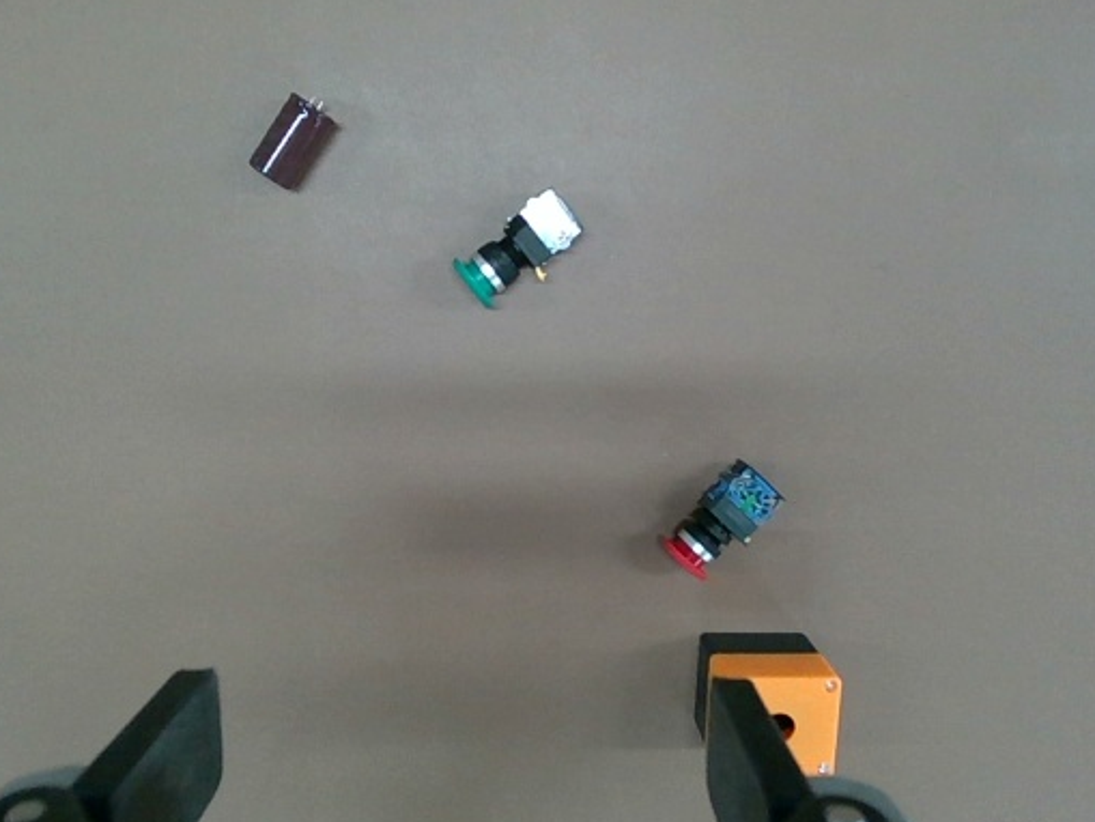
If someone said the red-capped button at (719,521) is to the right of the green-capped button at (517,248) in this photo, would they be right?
yes
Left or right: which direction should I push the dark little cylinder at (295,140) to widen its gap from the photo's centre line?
left
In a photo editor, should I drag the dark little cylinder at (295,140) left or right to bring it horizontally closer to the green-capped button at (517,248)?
right
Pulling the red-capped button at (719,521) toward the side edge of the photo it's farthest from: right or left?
left
